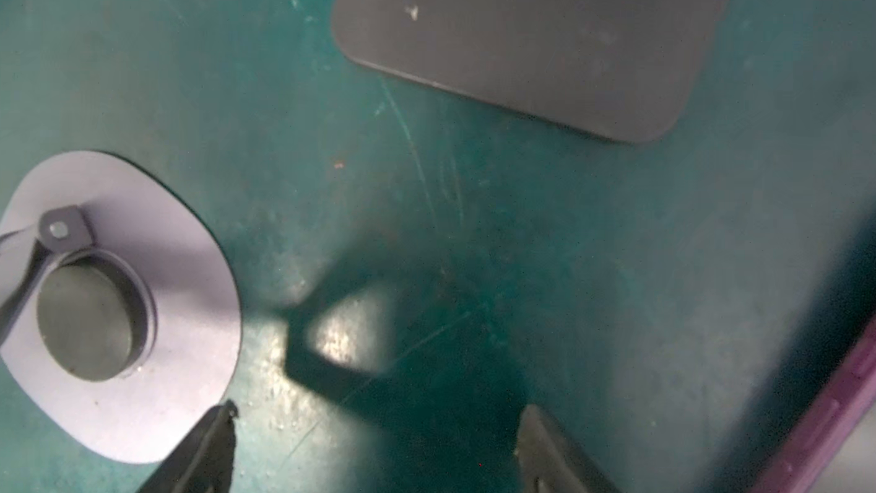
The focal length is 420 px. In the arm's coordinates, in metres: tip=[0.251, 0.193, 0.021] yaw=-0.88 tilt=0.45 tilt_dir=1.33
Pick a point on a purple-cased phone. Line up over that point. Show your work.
Purple-cased phone: at (867, 368)
Going straight down, the gripper lands at: (384, 403)
Offset right in the image ≈ 0.089 m
Offset up in the image ≈ 0.023 m
Image right, in the arm's axes = (cos(yaw), sin(yaw)) = (cos(-0.88), sin(-0.88)) = (0.637, -0.771)
Image up, in the arm's axes = (-sin(yaw), cos(yaw)) = (0.771, 0.637)
Move = offset right × image right + offset up × image up = 0.089 × (0.637, -0.771) + 0.023 × (0.771, 0.637) = (0.074, -0.054) m
Goal = tip + move = (0.251, 0.193) + (0.074, -0.054) = (0.325, 0.139) m
Distance to move = √(0.074² + (-0.054)²) = 0.092 m
Lined up already (within 0.02 m)? 0.092 ≥ 0.02, so no
